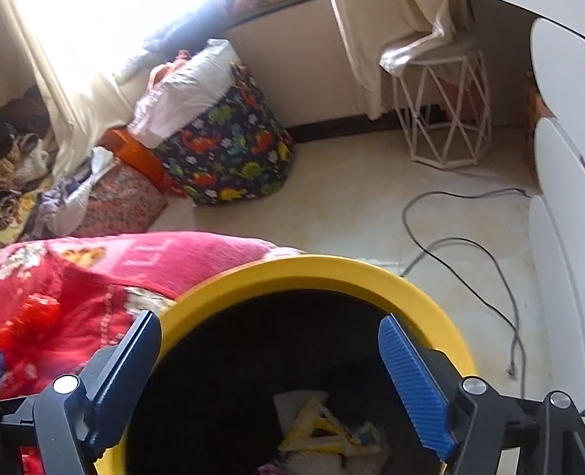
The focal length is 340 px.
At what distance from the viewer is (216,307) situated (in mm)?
277

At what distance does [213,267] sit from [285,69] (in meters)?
1.188

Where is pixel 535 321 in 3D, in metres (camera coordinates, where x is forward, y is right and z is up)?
(0.598, 0.562, -0.194)

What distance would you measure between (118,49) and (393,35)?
5.176ft

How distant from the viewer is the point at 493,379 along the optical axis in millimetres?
557

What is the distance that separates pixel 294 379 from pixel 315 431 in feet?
0.232

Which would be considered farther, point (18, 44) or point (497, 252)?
point (18, 44)

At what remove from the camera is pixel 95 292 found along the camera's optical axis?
35.7cm

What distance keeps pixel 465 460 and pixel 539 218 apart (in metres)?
0.769

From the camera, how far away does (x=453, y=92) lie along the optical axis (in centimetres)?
98.0

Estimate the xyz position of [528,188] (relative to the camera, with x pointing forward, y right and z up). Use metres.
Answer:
(0.876, 0.770, 0.151)

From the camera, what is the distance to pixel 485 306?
68.7cm

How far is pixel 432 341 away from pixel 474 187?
97.1 cm

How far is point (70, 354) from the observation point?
11.60 inches

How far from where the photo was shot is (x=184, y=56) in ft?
3.819

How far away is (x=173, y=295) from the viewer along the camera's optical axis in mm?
340

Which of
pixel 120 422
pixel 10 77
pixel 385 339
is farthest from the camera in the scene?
pixel 10 77

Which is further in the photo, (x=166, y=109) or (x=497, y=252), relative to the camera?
(x=166, y=109)

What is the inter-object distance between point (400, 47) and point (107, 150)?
141.8 cm

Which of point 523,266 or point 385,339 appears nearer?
point 385,339

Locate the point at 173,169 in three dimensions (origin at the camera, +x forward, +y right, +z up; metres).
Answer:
(1.291, -0.488, 0.281)

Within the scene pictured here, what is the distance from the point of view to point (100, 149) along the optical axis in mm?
1417

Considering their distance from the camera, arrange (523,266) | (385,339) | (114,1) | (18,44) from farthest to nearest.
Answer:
(114,1) > (18,44) > (523,266) > (385,339)
